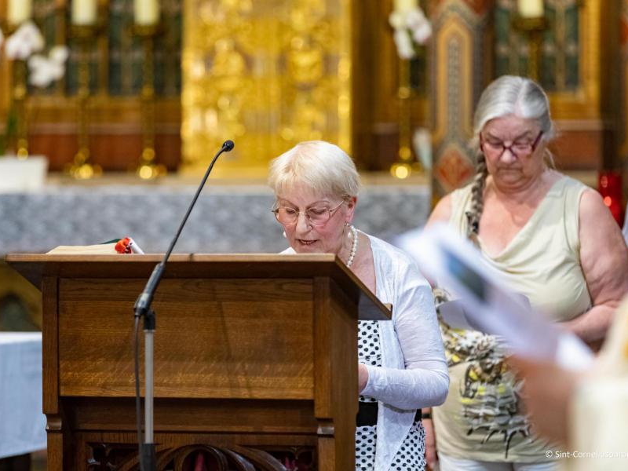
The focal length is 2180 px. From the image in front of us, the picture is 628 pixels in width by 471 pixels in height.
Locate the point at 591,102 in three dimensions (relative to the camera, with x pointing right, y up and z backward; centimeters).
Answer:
(141, 68, -1109)

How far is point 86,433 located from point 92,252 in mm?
431

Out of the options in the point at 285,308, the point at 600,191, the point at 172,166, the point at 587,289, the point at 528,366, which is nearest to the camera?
the point at 528,366

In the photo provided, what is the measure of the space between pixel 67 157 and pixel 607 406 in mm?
10606

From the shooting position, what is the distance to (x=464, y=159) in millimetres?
10068

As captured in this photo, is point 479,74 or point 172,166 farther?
point 172,166

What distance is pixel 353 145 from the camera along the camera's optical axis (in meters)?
12.1

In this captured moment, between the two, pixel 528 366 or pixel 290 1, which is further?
pixel 290 1

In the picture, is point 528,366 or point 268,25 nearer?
point 528,366

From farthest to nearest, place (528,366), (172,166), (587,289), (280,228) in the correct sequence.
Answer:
(172,166)
(280,228)
(587,289)
(528,366)

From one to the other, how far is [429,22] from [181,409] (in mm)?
6559

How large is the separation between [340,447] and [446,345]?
1706mm

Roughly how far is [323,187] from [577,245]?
1141 mm

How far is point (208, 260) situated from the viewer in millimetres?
4737

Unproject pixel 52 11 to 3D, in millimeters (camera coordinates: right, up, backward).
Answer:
(-1565, 1340, -13025)

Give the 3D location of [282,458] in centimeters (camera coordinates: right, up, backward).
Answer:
(-7, -51, -502)

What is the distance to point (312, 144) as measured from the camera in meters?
5.68

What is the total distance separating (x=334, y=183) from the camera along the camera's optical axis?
5608mm

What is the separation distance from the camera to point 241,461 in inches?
195

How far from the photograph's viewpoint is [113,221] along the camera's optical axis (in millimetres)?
11072

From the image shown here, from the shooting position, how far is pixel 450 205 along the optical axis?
684cm

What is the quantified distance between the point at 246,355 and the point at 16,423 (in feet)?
10.2

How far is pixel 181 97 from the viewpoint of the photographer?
41.4ft
